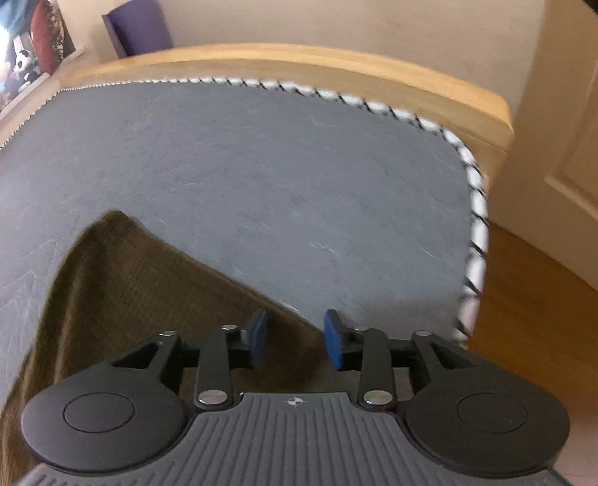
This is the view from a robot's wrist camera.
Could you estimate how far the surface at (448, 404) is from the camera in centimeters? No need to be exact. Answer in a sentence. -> From the lens, the surface at (448, 404) is about 5 centimetres away.
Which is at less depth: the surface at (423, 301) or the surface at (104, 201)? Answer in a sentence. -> Depth-wise, of the surface at (423, 301) and the surface at (104, 201), the nearer is the surface at (423, 301).
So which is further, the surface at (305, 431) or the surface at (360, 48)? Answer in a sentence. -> Of the surface at (305, 431) and the surface at (360, 48), the one with the larger depth is the surface at (360, 48).
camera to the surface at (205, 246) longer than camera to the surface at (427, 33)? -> no
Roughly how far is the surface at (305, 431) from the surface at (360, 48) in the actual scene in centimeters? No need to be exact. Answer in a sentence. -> The segment joining the surface at (305, 431) and the surface at (360, 48) has a length of 87 centimetres.
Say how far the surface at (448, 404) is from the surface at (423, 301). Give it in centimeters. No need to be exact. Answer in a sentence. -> distance from the surface at (448, 404) to the surface at (423, 301) is roughly 12 centimetres
